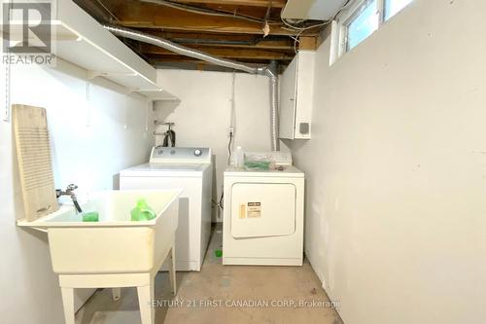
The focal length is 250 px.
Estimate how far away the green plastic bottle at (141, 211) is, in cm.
151.1
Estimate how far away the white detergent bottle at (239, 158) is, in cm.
287.9
